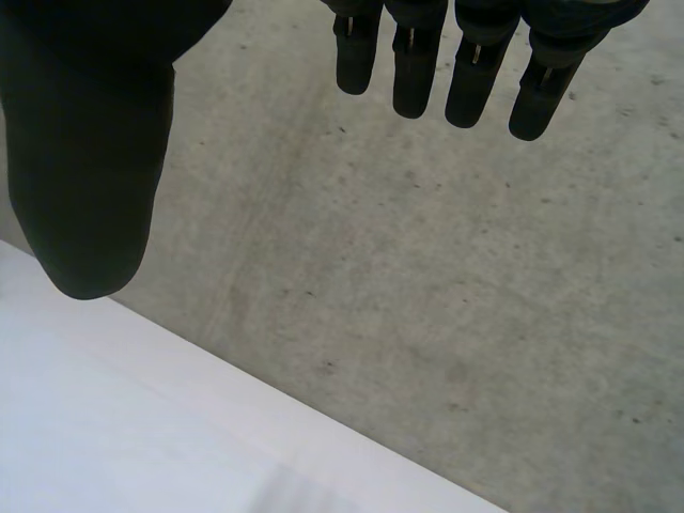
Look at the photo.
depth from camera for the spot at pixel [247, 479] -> 45 centimeters
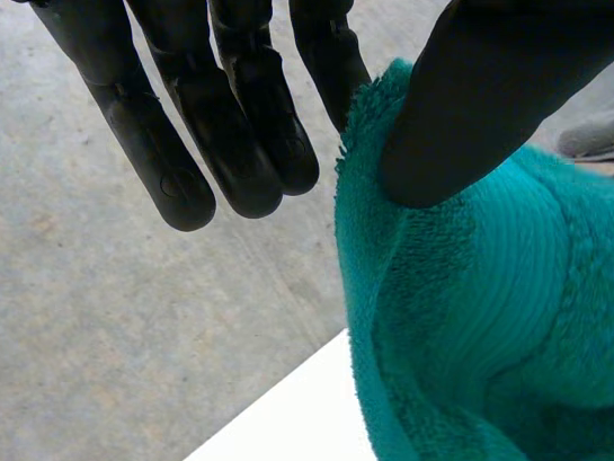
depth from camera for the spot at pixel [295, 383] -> 70 centimeters
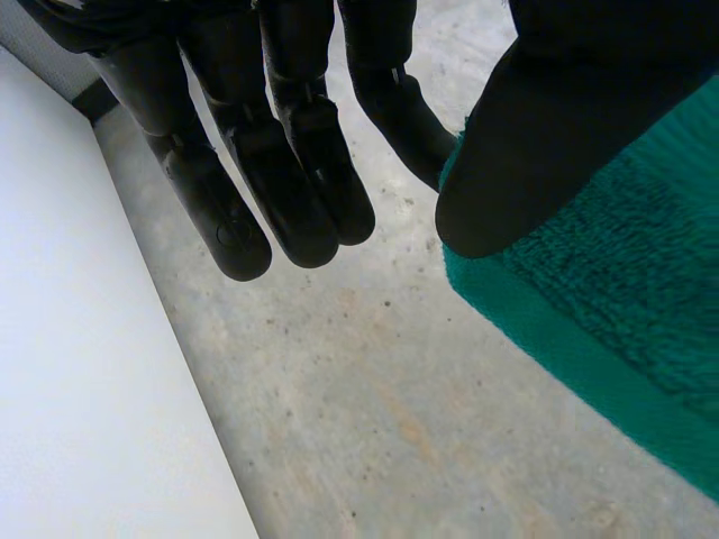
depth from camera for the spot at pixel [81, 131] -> 109 centimeters
